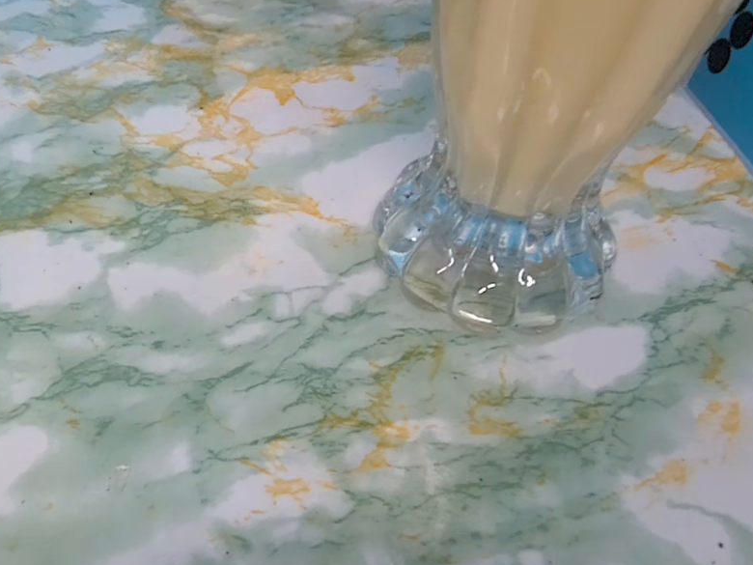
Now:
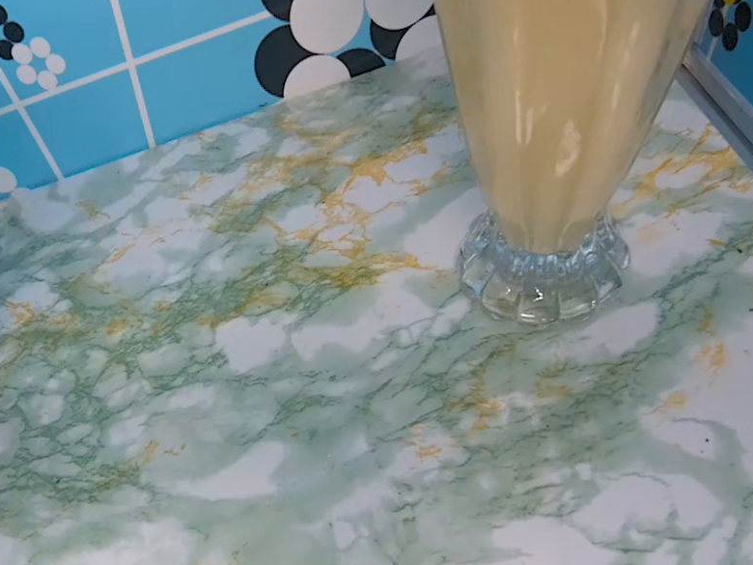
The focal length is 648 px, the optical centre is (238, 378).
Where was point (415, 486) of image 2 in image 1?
[256, 544]
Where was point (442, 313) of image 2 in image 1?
[343, 283]
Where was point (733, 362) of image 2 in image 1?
[752, 431]
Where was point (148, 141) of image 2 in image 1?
out of view
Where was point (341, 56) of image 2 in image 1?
out of view
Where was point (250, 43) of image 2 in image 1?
out of view
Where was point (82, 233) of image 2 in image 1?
out of view
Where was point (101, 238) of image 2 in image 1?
out of view
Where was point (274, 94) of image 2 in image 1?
out of view
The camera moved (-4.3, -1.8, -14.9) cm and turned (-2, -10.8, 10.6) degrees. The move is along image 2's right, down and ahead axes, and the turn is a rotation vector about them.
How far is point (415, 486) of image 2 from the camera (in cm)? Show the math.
Same point in image 1: (256, 544)
Lens distortion: small, but non-square pixels can throw off triangulation
Estimated depth ≈ 33.7 cm
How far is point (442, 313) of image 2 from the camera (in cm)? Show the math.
Same point in image 1: (343, 283)
Lens distortion: small
Corrected for the turn = (343, 283) rotated by (2, 10.8, -10.6) degrees = (451, 224)
Shift in y = 224 − 313 = -89 px
Pixels from centre = 224 − 378 = -154 px
Depth = (focal length × move down − pixels from centre × move ahead) / shift = (648 × (-1.8) − (-154) × (-14.9)) / (-89) = (-1166.4 − 2294.6) / (-89) = -3461 / (-89) = 38.9 cm
